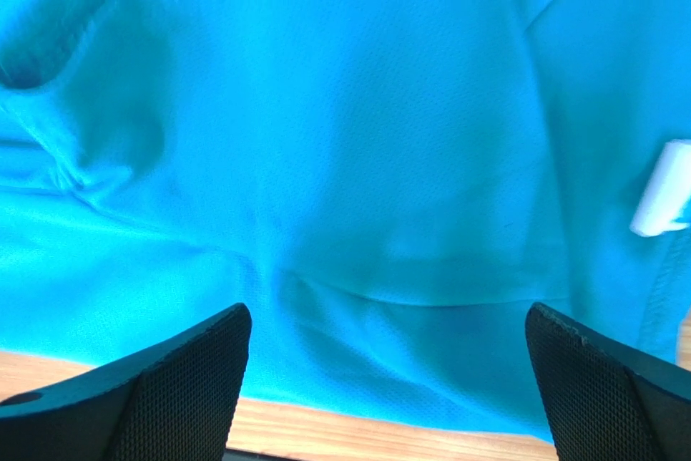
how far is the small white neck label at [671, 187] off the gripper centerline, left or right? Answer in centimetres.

8.2 cm right

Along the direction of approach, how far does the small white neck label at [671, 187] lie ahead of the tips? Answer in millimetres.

about 19 mm

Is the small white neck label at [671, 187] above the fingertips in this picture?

yes

